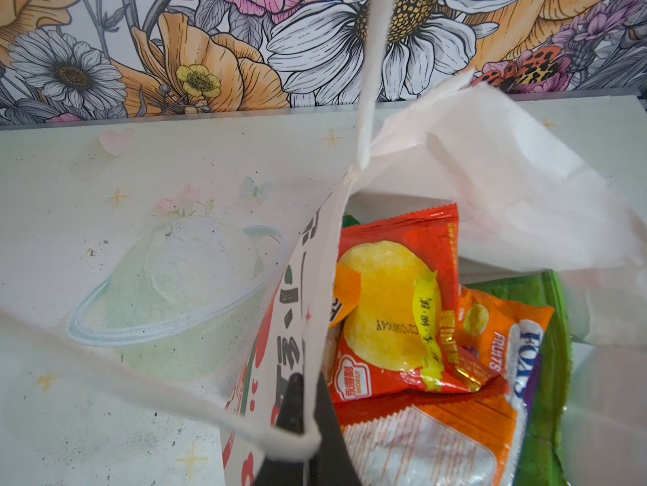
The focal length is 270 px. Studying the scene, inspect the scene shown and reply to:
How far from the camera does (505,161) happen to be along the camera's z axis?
0.381 feet

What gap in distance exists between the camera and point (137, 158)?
391 millimetres

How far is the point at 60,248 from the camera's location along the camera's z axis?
0.340 meters

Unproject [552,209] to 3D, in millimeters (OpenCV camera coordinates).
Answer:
(103, -14, 130)

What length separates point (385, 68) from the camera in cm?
42.9

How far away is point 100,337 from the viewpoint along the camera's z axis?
0.314 metres

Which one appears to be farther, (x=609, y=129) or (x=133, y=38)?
(x=609, y=129)

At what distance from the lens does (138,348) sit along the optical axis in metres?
0.316

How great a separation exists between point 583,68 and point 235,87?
610 mm

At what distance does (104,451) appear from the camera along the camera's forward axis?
0.283m

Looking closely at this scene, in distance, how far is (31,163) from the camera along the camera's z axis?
37.0 cm

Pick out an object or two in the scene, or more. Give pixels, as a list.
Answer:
- red-orange packet (392, 307)

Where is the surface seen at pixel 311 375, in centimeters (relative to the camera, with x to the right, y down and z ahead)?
(-0.4, 3.4, 7.6)

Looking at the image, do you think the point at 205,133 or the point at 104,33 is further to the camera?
the point at 205,133

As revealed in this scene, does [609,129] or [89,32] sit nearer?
[89,32]

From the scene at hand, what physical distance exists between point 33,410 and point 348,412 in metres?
0.379

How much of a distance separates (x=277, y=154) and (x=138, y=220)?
0.217 metres
